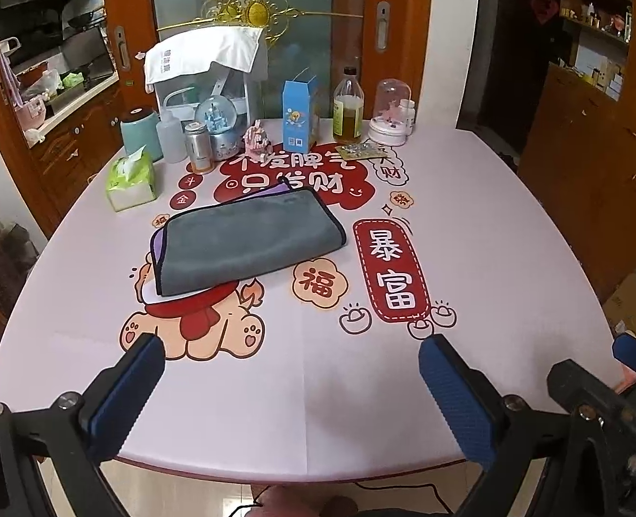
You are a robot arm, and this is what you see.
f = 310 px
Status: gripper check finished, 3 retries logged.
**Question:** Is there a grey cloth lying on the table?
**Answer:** Yes, there is.

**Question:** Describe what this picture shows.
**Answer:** Two black and blue grippers reach towards a pale pink table with red Chinese lettering and a cartoon animal on its cover, with folded cloths in the middle and small household items along the back.

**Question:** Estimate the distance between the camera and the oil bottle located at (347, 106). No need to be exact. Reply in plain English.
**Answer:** That's 67 centimeters.

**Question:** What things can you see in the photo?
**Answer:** I can see a table with a printed cover, folded cloths, bottles, a snow globe, a tissue pack, a blue carton, a can and two gripper arms.

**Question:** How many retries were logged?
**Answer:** The status message says 3 retries were logged.

